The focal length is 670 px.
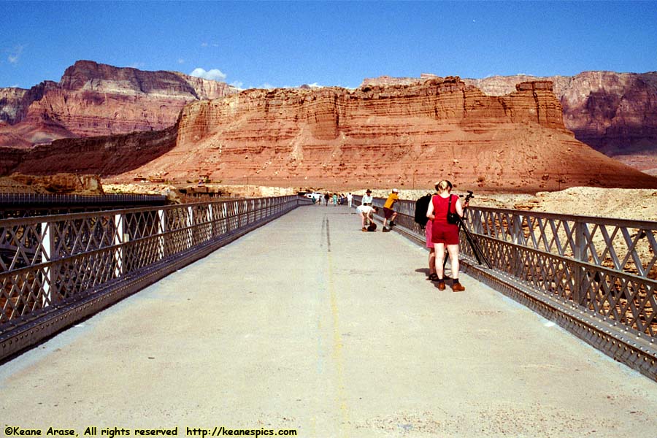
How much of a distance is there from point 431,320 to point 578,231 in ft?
6.98

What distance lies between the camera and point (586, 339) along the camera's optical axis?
7.18m

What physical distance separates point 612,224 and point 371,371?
126 inches

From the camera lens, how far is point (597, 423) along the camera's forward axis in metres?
4.67

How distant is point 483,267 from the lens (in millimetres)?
12562

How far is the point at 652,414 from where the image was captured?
4836mm

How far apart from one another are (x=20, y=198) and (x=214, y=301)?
49989 millimetres

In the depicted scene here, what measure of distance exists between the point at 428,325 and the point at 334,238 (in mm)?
15038

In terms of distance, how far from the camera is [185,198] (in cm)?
7956

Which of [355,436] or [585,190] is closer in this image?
[355,436]

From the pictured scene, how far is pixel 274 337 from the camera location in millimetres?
7371

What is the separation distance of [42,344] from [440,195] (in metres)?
6.36

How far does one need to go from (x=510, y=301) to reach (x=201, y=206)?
10571mm

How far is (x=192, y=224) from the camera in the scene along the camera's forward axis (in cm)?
1666

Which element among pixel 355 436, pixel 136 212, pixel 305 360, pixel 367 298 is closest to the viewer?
pixel 355 436

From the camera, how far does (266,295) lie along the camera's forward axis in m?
10.4

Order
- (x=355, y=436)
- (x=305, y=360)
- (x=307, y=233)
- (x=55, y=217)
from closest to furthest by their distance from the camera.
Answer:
1. (x=355, y=436)
2. (x=305, y=360)
3. (x=55, y=217)
4. (x=307, y=233)

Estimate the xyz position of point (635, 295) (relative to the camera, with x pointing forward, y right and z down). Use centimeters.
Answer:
(648, 298, 74)

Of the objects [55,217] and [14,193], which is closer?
[55,217]

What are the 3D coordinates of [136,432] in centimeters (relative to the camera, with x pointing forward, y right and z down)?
(444, -128, 142)

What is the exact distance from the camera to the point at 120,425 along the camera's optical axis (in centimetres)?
457

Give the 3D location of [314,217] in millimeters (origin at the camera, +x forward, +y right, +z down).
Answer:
(40250, -815, -66)

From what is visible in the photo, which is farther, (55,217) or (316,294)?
(316,294)
